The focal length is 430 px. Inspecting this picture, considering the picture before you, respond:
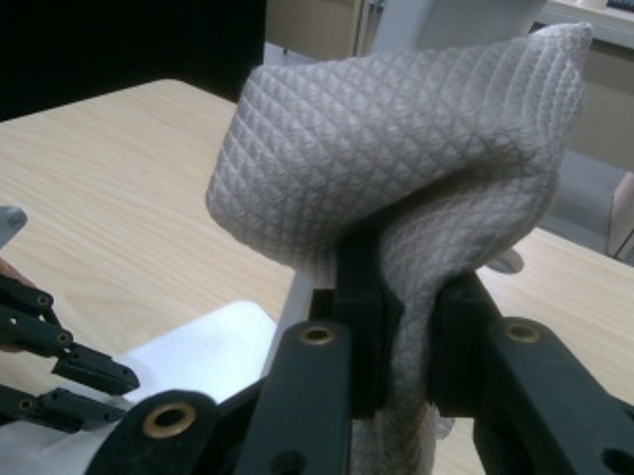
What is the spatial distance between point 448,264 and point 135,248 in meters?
0.351

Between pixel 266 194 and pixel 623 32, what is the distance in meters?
1.487

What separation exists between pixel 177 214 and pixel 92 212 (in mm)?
74

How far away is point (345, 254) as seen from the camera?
0.285 feet

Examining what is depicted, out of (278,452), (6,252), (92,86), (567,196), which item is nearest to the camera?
(278,452)

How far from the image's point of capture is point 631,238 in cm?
144.7

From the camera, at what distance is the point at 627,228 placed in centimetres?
145.8

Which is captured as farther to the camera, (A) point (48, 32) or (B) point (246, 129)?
(A) point (48, 32)

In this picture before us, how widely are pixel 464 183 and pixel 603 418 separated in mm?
43

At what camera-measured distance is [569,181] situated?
193.1cm

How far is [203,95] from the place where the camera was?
2.102ft

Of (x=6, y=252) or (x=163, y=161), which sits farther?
(x=163, y=161)

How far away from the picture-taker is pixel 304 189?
8.2cm

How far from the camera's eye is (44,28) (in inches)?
35.25

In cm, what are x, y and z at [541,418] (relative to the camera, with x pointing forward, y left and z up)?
(5.0, -2.8, -2.2)

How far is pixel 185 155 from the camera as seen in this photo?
50.8 centimetres

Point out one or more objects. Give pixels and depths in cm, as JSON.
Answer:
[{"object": "folded grey cloth", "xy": [403, 149], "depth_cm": 7.3}]

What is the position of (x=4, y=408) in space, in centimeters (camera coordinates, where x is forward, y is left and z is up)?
(20.8, 14.1, -7.8)
